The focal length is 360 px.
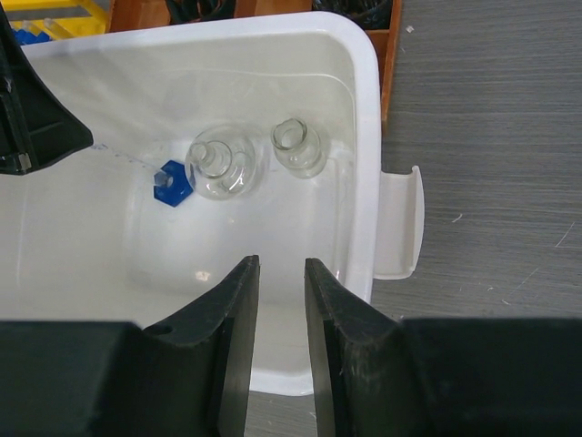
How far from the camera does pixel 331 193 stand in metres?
0.384

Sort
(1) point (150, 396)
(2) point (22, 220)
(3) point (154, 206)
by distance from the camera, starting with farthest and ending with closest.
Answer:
(3) point (154, 206) → (2) point (22, 220) → (1) point (150, 396)

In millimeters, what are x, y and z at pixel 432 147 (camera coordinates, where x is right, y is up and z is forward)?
(150, 77, 365)

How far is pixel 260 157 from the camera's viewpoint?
38.7 cm

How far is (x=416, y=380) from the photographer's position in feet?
0.109

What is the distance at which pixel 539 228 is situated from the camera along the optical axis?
0.331 m

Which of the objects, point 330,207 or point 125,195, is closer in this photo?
point 330,207

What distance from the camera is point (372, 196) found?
20.0cm

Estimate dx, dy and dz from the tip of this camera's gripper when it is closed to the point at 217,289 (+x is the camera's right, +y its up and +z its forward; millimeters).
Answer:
(-18, -2, -46)

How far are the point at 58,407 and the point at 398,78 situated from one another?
0.415 meters

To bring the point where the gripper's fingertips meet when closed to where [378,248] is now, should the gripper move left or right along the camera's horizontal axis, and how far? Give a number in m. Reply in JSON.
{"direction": "right", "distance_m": 0.064}

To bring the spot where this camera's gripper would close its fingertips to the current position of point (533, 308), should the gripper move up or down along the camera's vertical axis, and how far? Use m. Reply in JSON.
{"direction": "down", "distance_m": 0.061}

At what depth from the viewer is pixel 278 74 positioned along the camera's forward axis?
272 mm

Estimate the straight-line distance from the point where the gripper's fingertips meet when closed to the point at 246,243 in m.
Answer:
0.257

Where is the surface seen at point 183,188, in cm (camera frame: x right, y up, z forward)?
(-12.2, 4.0, 42.2)

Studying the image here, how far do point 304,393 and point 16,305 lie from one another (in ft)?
0.868

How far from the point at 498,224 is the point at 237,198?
27.1cm

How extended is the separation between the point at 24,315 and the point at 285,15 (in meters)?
0.317

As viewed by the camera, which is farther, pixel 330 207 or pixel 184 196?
pixel 184 196

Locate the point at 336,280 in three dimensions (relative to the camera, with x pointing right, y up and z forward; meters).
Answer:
(0.016, -0.018, 0.112)

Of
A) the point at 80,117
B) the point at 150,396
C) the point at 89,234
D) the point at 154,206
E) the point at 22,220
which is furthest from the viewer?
the point at 154,206

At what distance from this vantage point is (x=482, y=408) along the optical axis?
0.030 meters

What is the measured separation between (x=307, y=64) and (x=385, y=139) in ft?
0.508

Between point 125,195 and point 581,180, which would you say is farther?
point 125,195

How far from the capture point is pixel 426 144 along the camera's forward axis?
36.7 cm

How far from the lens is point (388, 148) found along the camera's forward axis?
14.82 inches

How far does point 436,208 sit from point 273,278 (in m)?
0.185
